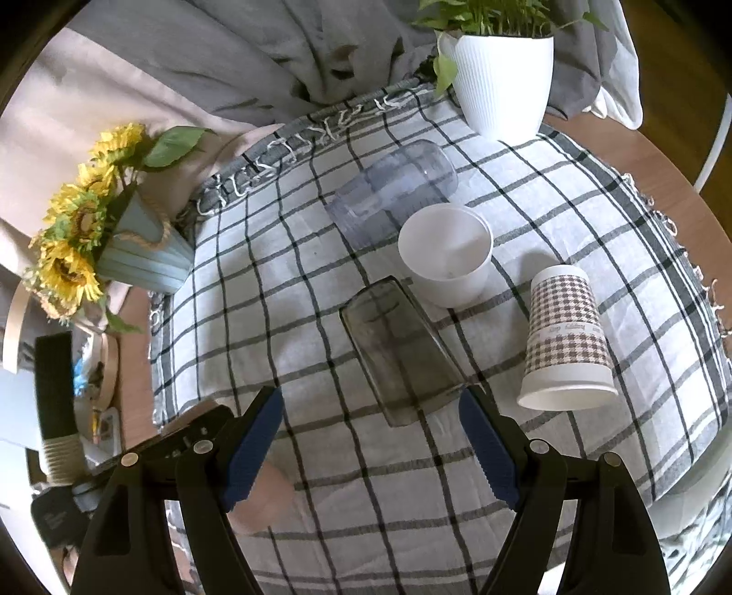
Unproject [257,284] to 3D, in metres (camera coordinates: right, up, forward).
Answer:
(-0.135, 0.035, 0.319)

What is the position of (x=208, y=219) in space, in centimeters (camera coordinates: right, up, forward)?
(-28.6, 16.8, 42.0)

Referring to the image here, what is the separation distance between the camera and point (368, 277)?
0.271 metres

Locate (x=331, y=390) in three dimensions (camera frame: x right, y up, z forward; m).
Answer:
(-0.035, -0.067, 0.242)

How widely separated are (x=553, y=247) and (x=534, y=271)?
0.036 metres

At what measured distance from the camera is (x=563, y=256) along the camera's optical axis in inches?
8.39

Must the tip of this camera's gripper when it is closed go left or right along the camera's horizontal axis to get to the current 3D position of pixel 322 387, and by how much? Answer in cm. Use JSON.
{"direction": "left", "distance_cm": 4.4}

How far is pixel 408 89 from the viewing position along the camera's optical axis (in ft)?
1.116

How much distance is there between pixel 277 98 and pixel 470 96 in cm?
27.2

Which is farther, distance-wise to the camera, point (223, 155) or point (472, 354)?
point (223, 155)

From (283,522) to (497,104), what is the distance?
49.7 cm

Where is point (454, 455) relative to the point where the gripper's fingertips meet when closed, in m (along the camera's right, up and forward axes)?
(0.064, -0.071, 0.061)

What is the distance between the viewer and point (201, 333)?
1.064 ft

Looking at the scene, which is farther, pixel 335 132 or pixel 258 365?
pixel 335 132

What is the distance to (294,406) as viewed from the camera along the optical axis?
24.7 cm

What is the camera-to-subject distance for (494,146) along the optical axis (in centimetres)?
28.3

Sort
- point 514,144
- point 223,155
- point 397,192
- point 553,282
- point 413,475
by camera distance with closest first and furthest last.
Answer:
1. point 553,282
2. point 413,475
3. point 397,192
4. point 514,144
5. point 223,155

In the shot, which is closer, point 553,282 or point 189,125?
point 553,282

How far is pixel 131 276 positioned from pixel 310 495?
377mm

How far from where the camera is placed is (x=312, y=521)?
0.201m

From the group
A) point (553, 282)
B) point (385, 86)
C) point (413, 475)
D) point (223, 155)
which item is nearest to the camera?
point (553, 282)

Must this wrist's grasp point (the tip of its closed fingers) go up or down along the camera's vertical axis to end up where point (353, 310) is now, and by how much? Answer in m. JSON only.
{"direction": "up", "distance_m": 0.039}

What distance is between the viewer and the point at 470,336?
0.722 ft

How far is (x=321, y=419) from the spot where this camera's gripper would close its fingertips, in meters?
0.128

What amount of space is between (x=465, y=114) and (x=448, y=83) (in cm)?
10.8

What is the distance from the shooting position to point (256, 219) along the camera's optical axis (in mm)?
369

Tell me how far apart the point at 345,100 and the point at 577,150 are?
34.6 cm
